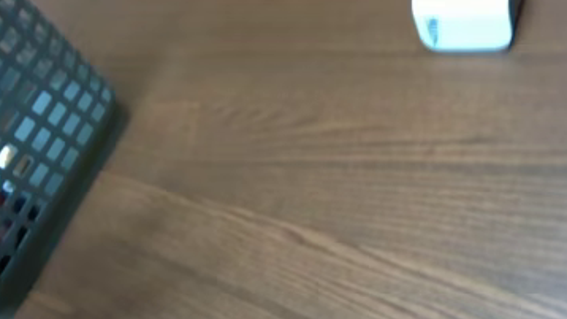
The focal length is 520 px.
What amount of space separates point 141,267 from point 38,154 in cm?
19.0

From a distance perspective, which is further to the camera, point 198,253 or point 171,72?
point 171,72

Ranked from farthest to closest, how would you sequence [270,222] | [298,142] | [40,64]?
[40,64]
[298,142]
[270,222]

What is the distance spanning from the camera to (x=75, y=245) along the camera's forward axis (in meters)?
0.653

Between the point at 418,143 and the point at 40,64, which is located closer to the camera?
the point at 418,143

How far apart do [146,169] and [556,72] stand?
0.474 meters

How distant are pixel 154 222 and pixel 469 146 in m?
0.357

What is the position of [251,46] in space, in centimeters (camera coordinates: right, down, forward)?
(-4.1, -14.7, 68.2)

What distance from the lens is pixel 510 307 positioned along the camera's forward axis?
35.0 cm

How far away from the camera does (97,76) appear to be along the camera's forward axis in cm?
68.4

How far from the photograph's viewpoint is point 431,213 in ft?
1.377

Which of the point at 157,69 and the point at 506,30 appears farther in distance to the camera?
the point at 157,69

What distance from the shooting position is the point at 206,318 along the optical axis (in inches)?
19.12

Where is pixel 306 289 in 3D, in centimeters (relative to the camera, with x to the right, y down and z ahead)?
(2.1, 11.3, 44.5)

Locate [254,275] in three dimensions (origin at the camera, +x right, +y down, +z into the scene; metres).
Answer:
(-0.027, 0.109, 0.483)

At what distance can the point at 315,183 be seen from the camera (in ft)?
1.648

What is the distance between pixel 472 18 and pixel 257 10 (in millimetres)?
350

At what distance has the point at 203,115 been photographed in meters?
0.657

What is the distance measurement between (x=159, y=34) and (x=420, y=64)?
476mm

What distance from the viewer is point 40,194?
0.635 m

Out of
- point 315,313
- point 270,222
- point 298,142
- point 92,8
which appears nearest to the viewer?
point 315,313

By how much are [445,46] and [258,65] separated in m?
0.245

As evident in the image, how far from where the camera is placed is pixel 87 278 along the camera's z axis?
23.89 inches
